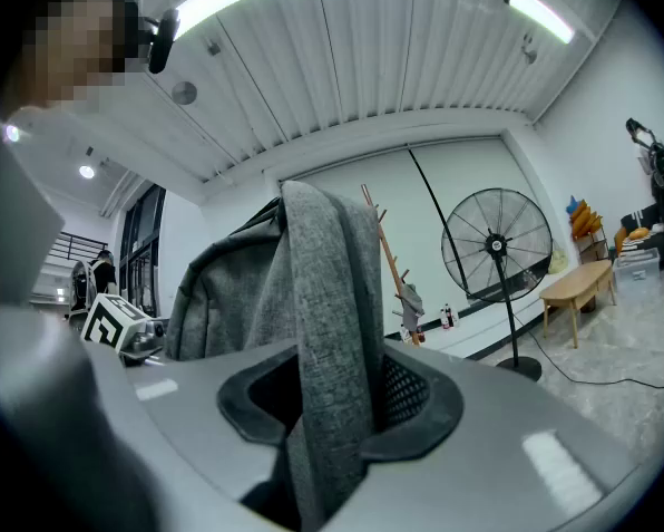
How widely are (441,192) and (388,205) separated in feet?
2.197

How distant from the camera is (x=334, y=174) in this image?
1850mm

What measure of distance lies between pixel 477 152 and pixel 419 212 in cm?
140.3

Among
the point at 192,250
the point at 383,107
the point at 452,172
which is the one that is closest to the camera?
the point at 383,107

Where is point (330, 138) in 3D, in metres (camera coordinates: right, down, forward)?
(-0.036, -1.459, 1.647)

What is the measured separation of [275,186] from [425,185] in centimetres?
175.8

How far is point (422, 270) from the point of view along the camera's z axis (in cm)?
155.2

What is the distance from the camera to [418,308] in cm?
83.4

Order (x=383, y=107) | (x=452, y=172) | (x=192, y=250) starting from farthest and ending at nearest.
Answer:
(x=192, y=250) → (x=452, y=172) → (x=383, y=107)

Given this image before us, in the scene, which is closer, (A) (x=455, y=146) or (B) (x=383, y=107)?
(B) (x=383, y=107)

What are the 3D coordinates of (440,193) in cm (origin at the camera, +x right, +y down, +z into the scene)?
(122.5, -81.3, 158.9)

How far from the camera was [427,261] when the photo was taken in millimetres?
1551

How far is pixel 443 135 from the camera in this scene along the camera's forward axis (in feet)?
5.129

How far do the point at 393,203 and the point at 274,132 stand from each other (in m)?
1.577

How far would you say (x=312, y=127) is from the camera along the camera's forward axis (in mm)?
1605

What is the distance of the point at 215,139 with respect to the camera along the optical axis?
137.1 centimetres

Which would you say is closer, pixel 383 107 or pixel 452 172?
pixel 383 107

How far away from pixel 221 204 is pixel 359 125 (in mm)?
1977

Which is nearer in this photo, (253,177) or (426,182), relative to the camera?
(426,182)

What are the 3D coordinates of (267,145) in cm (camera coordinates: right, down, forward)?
(-78.2, -141.7, 167.4)

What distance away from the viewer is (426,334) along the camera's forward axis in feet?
4.865

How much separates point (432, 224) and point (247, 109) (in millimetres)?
2223

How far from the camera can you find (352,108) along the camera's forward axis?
1.426 meters
